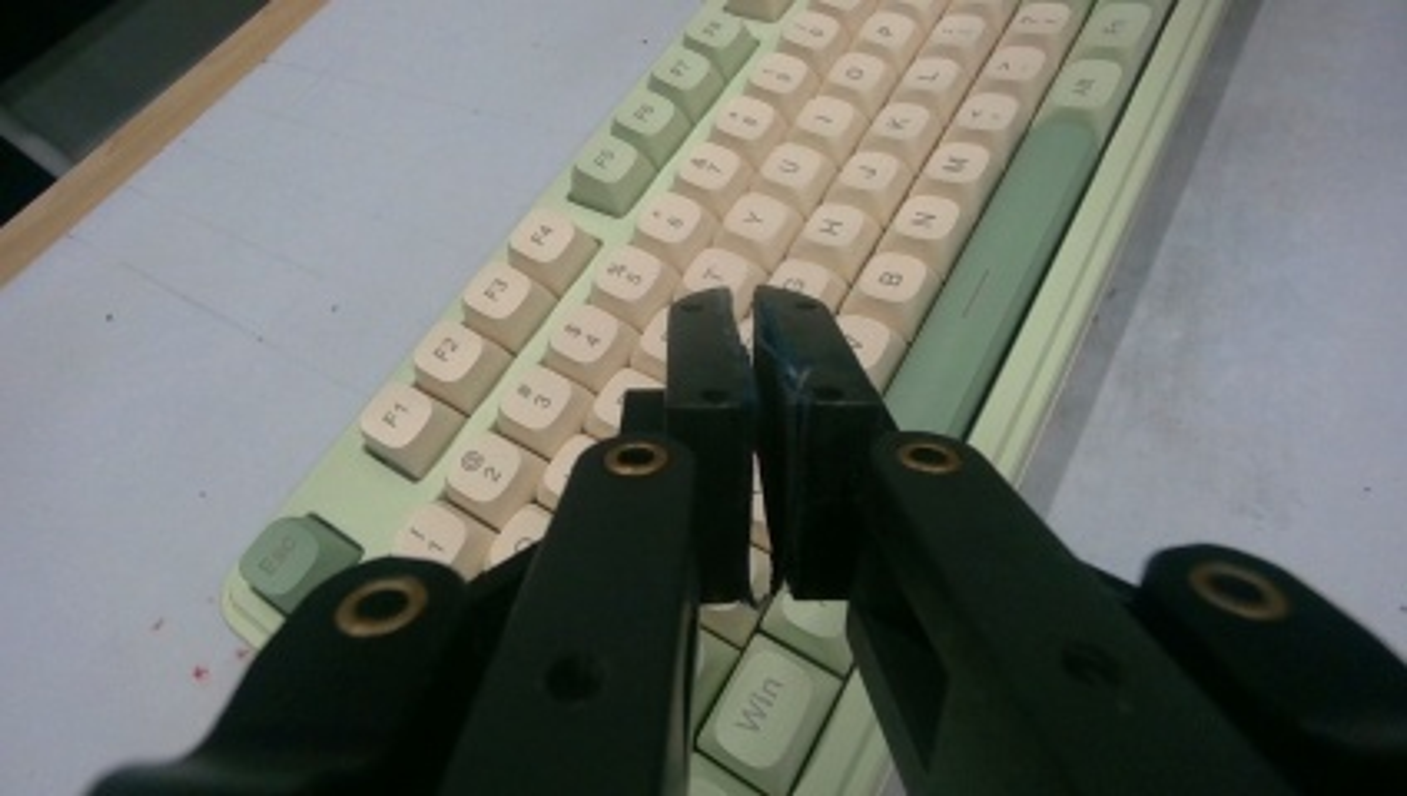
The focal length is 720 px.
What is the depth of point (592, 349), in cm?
16.5
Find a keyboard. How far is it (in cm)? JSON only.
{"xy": [881, 157], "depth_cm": 18.0}
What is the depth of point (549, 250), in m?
0.181
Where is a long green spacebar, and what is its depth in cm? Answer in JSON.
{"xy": [960, 346], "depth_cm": 15.0}
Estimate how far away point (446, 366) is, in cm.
16.8
